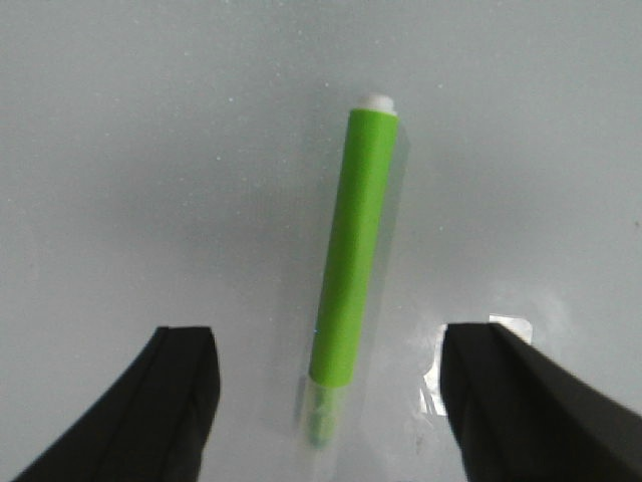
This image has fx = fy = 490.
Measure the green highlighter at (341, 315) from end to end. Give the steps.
True span ~ 12.9 cm
Endpoints: (321, 447), (377, 94)
Span in pixels = sqrt((377 - 321)**2 + (447 - 94)**2) = 357 px
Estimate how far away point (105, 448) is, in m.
0.074
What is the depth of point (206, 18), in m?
0.174
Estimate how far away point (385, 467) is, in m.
0.181
